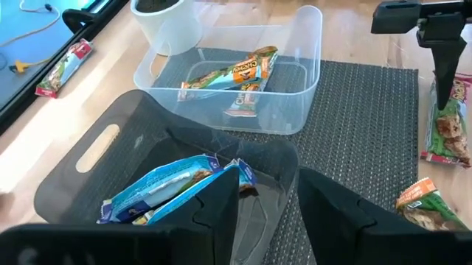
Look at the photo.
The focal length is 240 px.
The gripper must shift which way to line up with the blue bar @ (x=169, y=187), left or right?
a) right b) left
b
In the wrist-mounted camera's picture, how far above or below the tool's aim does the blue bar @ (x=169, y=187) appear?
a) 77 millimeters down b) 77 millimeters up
a
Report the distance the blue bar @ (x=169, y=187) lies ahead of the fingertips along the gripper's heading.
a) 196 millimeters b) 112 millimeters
b
